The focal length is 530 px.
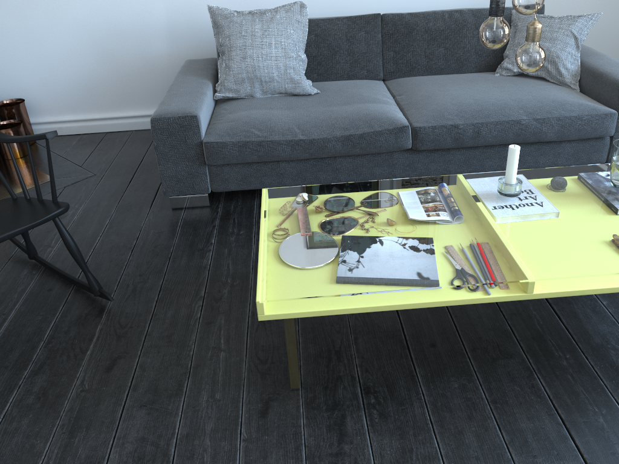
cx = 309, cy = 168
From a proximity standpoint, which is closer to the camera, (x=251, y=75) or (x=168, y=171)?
(x=168, y=171)

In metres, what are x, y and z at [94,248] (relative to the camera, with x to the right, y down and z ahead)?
(-0.94, 0.35, 2.32)

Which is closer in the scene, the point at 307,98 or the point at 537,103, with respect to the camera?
the point at 537,103

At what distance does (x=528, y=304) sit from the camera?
1.84 metres

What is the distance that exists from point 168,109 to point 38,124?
5.23 feet

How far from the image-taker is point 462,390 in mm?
1537

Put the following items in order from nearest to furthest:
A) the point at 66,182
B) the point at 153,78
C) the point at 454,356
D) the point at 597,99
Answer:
the point at 454,356 < the point at 597,99 < the point at 66,182 < the point at 153,78

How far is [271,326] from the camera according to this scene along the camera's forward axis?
5.96 feet

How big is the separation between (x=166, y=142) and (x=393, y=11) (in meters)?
1.73

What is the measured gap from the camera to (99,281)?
6.86 ft

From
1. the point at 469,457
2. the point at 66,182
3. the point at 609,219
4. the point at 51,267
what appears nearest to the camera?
the point at 469,457

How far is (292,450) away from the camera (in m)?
1.40

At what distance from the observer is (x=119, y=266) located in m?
2.18

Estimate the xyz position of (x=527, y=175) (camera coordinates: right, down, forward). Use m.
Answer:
(5.03, 0.16, 12.28)

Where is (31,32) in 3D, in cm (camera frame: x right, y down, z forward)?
(-172, -84, 328)

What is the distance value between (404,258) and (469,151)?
9.21 m

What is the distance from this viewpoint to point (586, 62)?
2.75 meters

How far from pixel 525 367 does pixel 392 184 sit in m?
11.5

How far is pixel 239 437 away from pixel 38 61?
2.82 meters

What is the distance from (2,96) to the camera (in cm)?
345

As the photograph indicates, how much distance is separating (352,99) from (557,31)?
3.71 feet

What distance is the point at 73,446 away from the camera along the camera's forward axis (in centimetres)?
144
